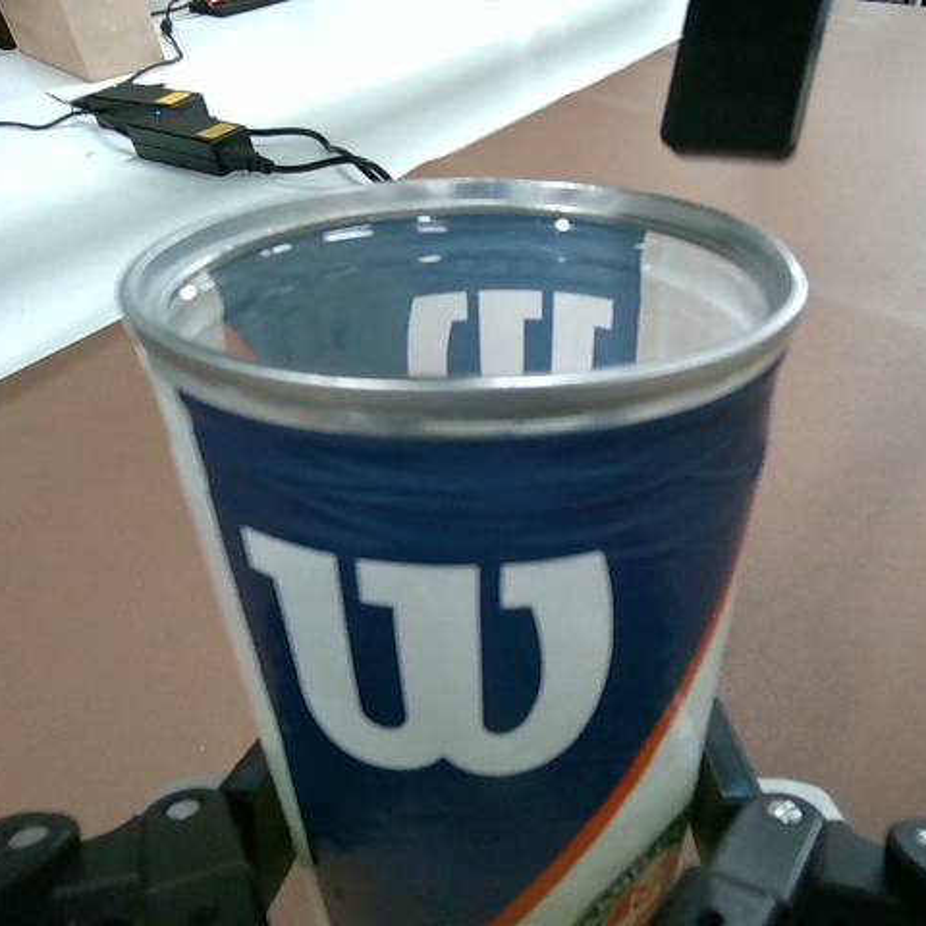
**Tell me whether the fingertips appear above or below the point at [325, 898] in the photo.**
Above.

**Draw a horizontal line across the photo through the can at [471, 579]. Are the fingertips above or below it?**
Below.

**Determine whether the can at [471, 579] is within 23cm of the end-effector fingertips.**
Yes.

